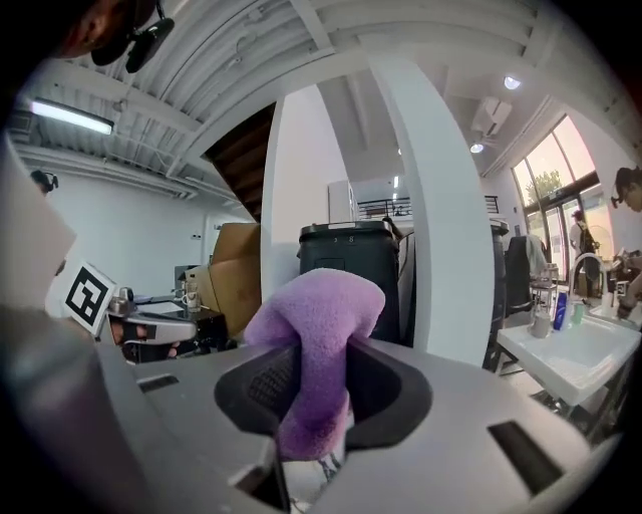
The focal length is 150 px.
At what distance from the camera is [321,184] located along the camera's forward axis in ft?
5.449

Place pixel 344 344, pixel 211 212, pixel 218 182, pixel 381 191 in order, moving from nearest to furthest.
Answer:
pixel 344 344, pixel 218 182, pixel 211 212, pixel 381 191

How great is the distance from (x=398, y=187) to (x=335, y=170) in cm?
409.8

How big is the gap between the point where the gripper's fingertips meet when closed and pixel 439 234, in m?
0.444

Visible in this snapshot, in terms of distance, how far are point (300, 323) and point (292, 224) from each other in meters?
1.053

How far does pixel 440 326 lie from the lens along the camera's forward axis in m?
0.351

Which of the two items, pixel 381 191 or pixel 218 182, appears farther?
pixel 381 191

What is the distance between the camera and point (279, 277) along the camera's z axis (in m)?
0.920

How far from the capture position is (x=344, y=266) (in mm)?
738

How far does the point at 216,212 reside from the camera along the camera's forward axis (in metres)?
2.982

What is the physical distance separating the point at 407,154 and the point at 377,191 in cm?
576.1

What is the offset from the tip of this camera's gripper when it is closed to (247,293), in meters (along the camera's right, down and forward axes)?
(-0.492, 0.168, 0.816)

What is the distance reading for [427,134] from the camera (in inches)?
14.41

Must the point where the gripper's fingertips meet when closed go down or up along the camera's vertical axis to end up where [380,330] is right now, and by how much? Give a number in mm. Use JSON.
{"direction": "down", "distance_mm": 300}

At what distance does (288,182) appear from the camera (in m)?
1.035

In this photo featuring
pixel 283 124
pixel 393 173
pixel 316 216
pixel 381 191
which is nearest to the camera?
pixel 283 124

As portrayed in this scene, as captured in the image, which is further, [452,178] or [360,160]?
[360,160]

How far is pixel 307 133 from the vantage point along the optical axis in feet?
4.407

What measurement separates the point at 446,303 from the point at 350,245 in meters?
0.485

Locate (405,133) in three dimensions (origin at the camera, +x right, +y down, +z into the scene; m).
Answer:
(0.294, -0.452, 0.403)

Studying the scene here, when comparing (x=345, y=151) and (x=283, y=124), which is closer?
(x=283, y=124)

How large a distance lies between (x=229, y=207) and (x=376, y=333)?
4033 mm

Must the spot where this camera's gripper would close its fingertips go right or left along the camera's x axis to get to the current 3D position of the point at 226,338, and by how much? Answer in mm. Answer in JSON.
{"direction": "left", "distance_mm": 562}

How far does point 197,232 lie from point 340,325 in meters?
3.689

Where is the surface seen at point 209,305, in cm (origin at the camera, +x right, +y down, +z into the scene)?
(-71.2, 28.5, 79.4)

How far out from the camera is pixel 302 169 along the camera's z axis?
123.5cm

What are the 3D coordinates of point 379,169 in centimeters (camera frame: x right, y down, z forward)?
(202.1, -325.1, 474.8)
